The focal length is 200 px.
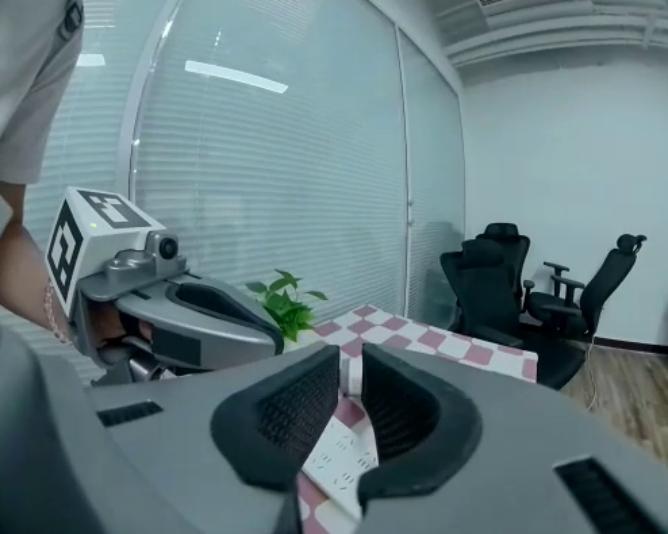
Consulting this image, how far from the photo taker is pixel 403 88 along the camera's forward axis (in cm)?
85.3

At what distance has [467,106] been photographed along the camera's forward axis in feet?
5.019

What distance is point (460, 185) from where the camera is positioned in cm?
155.1

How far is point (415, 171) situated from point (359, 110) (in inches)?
19.56

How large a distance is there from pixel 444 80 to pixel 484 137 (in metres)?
0.725

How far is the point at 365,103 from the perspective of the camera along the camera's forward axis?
710 millimetres

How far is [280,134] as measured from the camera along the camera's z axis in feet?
1.733

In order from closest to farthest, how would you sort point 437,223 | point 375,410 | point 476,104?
1. point 375,410
2. point 437,223
3. point 476,104

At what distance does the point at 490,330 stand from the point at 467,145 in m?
1.939

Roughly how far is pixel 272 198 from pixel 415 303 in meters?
1.029

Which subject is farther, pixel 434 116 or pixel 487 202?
pixel 487 202

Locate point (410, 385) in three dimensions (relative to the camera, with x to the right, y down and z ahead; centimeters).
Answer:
(2.9, 4.8, 7.3)

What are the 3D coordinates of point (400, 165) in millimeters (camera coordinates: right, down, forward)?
(335, -510, 920)

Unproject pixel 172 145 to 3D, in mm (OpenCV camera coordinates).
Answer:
(-391, -272, 368)

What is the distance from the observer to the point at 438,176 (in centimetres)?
122.1

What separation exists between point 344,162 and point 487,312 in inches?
45.22

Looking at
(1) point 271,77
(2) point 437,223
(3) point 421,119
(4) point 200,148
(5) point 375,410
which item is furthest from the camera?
(2) point 437,223

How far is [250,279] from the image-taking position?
552 mm

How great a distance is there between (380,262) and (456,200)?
1.158 m

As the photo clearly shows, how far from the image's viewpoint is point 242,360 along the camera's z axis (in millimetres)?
115

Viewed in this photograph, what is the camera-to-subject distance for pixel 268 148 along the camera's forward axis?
51.8 centimetres

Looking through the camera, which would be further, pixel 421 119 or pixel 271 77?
pixel 421 119
